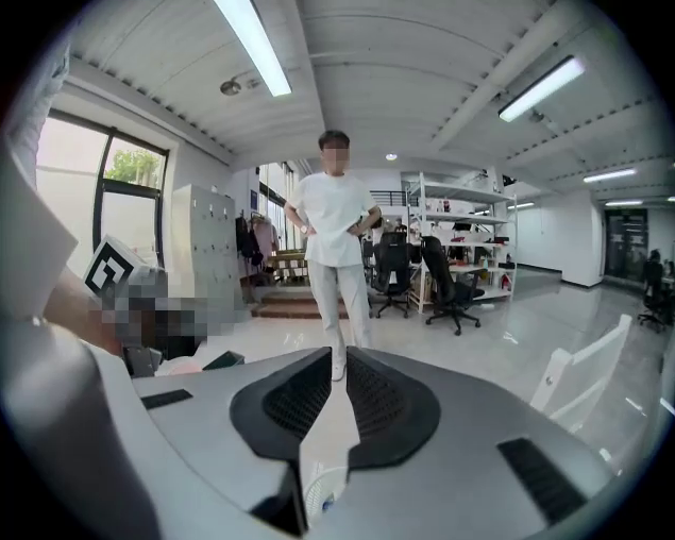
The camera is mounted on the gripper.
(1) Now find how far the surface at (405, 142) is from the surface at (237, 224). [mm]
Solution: 3250
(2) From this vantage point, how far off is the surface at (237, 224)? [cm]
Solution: 246.8
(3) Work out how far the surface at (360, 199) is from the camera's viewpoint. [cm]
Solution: 103.1
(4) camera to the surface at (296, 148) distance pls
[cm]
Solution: 232.0
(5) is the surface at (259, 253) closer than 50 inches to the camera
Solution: No
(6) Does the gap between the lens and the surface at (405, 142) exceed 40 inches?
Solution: Yes
